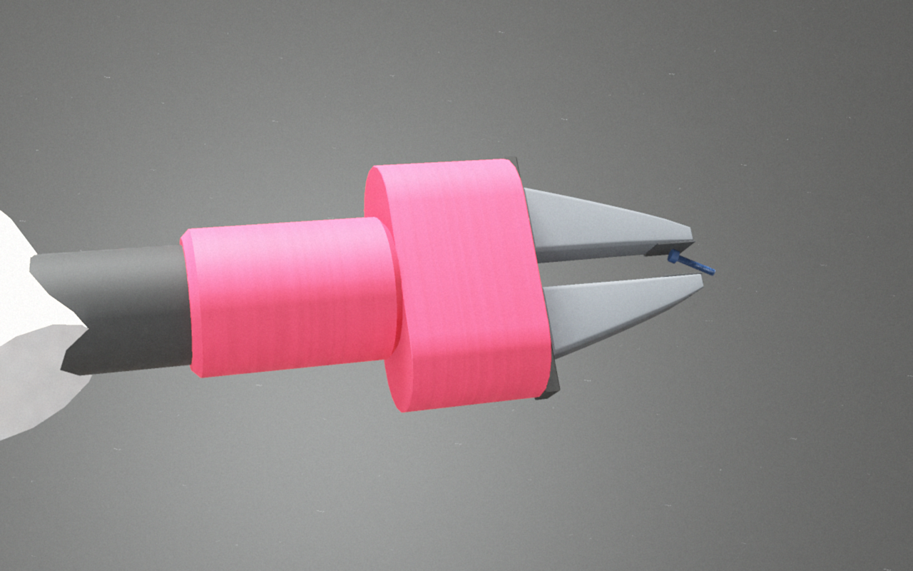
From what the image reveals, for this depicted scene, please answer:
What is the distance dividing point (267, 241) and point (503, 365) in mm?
97

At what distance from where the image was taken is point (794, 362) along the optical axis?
56.04 inches

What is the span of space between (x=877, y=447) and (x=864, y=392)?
0.234ft

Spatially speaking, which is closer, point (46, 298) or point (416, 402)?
point (46, 298)

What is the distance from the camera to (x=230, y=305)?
15.95 inches

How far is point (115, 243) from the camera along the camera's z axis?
4.877 ft

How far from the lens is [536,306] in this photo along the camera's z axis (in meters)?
0.437

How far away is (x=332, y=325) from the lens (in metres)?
0.418

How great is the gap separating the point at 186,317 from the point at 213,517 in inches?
37.58

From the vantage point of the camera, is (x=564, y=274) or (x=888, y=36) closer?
(x=564, y=274)

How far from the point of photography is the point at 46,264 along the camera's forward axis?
40.2cm

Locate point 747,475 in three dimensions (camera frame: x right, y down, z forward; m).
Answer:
(0.335, 0.219, 1.349)

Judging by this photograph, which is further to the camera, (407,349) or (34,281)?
(407,349)

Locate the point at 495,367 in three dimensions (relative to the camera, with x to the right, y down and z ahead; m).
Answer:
(0.014, 0.030, 0.430)

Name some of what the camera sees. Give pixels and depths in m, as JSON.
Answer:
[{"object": "bolt", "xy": [676, 257], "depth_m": 0.482}]

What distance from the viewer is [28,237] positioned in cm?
148.8

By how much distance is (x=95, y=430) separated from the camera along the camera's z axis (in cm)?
136.0

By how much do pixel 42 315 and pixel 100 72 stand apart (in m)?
1.326
